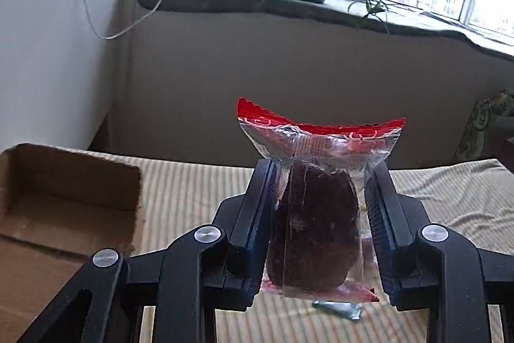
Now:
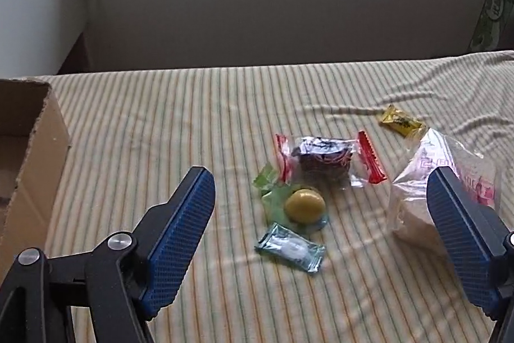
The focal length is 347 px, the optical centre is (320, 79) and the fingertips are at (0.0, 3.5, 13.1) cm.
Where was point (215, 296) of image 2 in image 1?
[287, 336]
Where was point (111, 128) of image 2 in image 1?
[180, 210]
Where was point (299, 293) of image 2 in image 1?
[347, 333]
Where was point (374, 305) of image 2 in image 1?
[400, 340]
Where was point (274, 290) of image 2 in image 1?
[329, 331]
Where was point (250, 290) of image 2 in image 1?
[312, 332]
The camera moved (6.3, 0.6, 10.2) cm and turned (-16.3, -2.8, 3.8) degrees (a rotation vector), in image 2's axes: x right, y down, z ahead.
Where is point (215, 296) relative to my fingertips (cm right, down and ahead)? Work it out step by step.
In image 1: (287, 336)
Lens distortion: too large to triangulate
Depth ≈ 17.9 cm
Right of the camera ≈ -6.6 cm
Down from the camera ≈ 13.6 cm
Offset = (right, down, depth) − fingertips = (-6.6, 13.6, 17.9) − (0.0, 3.5, 13.1) = (-6.6, 10.1, 4.8) cm
Would the fingertips close on that exact spot? no
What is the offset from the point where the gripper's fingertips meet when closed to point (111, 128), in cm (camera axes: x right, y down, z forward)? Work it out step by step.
In image 1: (180, 210)
Lens distortion: too large to triangulate
Depth ≈ 27.9 cm
Right of the camera ≈ -19.6 cm
Down from the camera ≈ 4.6 cm
Offset = (right, down, depth) − fingertips = (-19.6, 4.6, 27.9) − (0.0, 3.5, 13.1) = (-19.6, 1.1, 14.8) cm
Would the fingertips close on that exact spot? no
